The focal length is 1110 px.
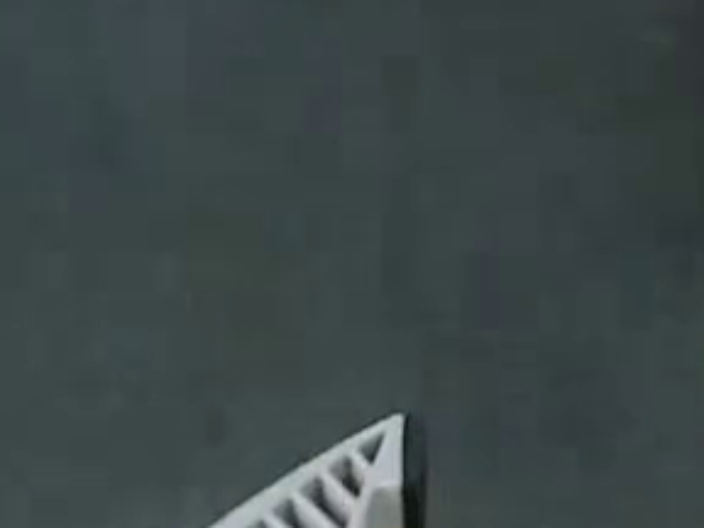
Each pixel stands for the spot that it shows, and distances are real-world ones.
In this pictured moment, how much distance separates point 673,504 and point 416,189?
0.077 metres

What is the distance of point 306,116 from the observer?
222 mm

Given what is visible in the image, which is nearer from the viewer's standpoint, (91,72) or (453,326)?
(453,326)

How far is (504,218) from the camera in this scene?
211 millimetres

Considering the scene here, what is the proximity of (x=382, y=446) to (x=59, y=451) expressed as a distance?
5.29 inches

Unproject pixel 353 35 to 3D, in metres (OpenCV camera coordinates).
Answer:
(0.000, -0.045, 0.218)

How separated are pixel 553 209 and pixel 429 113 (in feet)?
0.100

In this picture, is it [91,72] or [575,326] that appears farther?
[91,72]

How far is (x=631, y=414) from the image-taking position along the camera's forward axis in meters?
0.205

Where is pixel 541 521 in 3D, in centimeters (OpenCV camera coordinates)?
(3.6, 5.0, 21.1)

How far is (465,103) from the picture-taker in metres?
0.212

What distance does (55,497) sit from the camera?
0.242 m

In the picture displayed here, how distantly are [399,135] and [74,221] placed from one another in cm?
7.1

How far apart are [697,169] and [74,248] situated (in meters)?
0.127

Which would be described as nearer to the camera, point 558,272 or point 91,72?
point 558,272

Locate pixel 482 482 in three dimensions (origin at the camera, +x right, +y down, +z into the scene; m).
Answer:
(0.025, 0.042, 0.214)

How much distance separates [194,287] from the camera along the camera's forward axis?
0.756 feet

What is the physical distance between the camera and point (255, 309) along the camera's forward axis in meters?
0.227

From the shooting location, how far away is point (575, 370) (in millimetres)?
208

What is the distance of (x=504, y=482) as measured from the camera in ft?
0.698
